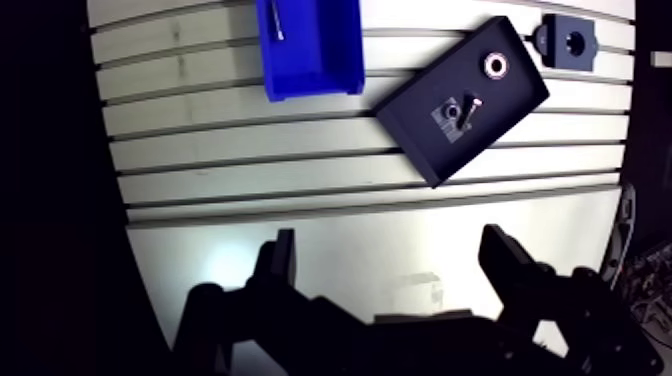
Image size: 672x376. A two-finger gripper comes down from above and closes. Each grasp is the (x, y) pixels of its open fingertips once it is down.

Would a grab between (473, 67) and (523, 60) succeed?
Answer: No

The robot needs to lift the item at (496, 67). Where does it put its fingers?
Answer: [[490, 87], [497, 44]]

